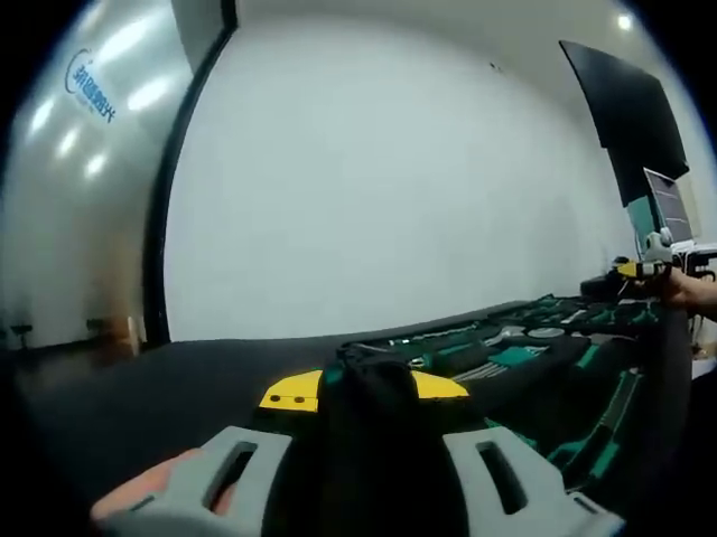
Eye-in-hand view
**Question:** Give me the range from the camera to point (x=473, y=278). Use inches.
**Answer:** Roughly 29.5 inches from the viewpoint.

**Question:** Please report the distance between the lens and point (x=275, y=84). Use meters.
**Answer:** Somewhere near 0.638 meters.

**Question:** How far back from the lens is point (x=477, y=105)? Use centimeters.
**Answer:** The camera is 85.9 centimeters from point (x=477, y=105).

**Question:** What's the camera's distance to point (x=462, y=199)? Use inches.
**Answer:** Close to 30.1 inches.

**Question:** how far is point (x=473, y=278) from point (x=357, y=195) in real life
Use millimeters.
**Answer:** approx 468 millimeters

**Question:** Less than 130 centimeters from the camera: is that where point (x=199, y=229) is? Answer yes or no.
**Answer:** yes

